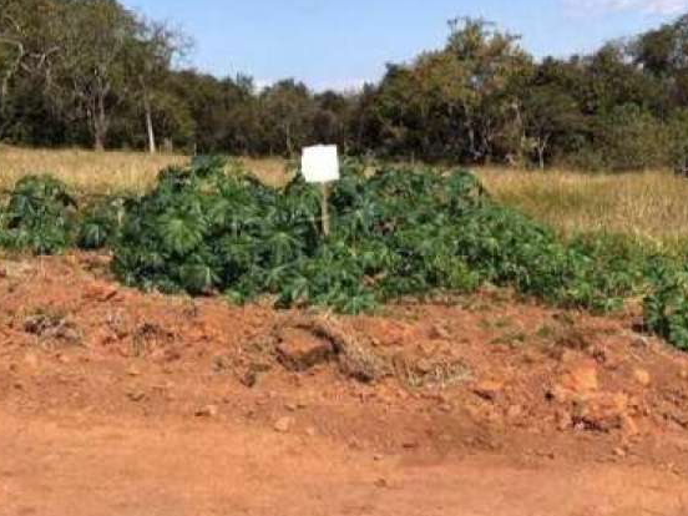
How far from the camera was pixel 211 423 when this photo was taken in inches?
224

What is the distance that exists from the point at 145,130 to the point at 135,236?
155 feet

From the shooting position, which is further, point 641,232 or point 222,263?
point 641,232

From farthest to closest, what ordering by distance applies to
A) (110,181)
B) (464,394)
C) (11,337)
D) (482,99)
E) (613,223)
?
(482,99), (110,181), (613,223), (11,337), (464,394)

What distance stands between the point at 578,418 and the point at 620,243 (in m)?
4.70

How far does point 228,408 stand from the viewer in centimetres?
580

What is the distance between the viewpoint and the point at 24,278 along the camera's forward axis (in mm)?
7875

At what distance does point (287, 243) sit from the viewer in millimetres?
7715

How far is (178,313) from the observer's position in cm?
685

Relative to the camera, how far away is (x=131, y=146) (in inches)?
2140

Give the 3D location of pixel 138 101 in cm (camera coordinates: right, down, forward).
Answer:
(-909, -694, 5352)

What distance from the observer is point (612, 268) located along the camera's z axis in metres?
8.23

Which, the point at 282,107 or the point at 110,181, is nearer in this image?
the point at 110,181

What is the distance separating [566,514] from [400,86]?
45781 millimetres

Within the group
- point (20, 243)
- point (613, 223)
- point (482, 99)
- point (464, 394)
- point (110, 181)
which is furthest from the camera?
point (482, 99)

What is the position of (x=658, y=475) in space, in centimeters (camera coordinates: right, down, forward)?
(133, 92, 511)

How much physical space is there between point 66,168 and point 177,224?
10.7m

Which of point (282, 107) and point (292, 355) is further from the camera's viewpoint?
point (282, 107)

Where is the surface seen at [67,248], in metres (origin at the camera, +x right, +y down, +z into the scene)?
(-2.14, -0.07, 9.36)

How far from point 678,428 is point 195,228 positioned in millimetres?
3488

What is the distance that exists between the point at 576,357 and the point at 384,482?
152 centimetres

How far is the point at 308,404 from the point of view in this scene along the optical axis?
5775mm

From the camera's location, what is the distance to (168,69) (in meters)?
54.8
